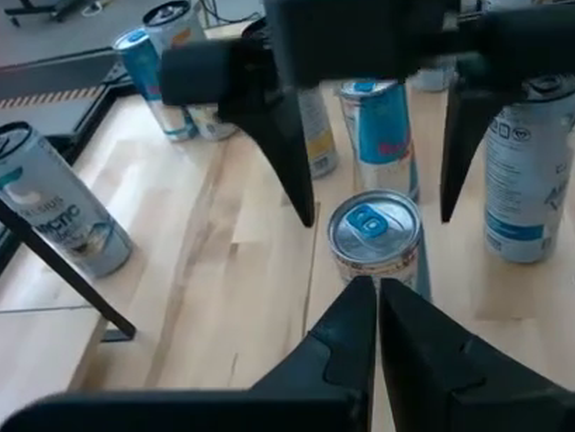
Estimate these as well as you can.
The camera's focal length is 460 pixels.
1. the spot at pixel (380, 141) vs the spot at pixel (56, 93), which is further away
the spot at pixel (56, 93)
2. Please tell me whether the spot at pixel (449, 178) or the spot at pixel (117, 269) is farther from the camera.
the spot at pixel (117, 269)
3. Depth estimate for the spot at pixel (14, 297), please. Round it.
50 centimeters
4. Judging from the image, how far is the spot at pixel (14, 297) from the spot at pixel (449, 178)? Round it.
47 centimeters
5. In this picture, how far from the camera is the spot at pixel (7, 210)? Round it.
31 centimeters
